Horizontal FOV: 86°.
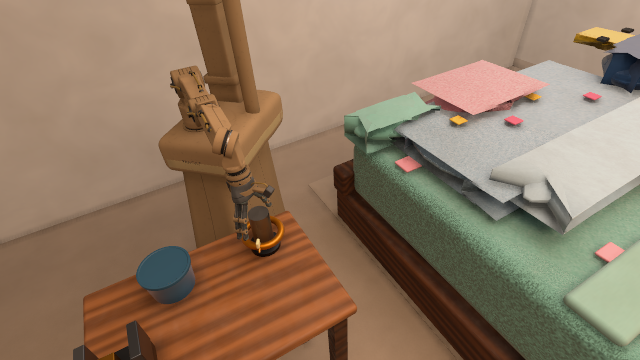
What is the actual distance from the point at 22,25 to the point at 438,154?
2.022 meters

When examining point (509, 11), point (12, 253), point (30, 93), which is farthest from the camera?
point (509, 11)

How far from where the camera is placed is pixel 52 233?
2.162 meters

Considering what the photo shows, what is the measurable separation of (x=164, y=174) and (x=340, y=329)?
76.60 inches

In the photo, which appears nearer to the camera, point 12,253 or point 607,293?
point 607,293

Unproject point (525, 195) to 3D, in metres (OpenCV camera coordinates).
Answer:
(0.716, 0.054, 1.193)

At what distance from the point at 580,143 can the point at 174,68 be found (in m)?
2.102

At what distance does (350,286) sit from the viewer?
5.762ft

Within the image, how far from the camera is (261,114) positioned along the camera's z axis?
123.0 cm

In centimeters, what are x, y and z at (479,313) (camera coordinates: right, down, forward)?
(62.8, 52.6, 134.9)

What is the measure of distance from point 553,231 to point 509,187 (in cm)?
21.3

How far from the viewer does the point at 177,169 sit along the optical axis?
1179 millimetres

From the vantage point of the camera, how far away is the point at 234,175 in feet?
2.568

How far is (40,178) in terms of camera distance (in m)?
2.028

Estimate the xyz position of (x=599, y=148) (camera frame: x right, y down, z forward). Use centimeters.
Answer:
(107.9, -12.2, 132.2)

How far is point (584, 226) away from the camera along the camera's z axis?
1236 mm

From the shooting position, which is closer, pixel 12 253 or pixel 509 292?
pixel 509 292

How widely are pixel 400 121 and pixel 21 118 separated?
1982mm

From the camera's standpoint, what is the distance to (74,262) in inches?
77.70

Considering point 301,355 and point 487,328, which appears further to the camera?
point 301,355

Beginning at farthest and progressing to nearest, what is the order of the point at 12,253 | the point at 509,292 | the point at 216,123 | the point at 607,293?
the point at 12,253 > the point at 509,292 > the point at 607,293 > the point at 216,123

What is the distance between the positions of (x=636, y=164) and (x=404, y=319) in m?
1.095

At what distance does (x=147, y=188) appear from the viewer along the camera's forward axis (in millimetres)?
2401
